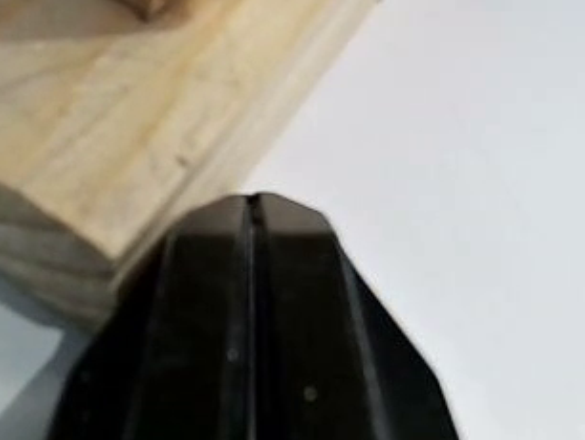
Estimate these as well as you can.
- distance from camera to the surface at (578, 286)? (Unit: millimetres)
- 120 mm.
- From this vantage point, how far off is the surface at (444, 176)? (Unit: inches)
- 4.9 in.
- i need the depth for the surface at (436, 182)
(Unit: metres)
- 0.122 m.
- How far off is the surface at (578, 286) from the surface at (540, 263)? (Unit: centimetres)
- 0.8 cm.
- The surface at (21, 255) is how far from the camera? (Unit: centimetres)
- 7.7 cm.
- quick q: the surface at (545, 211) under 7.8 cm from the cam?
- Nope.
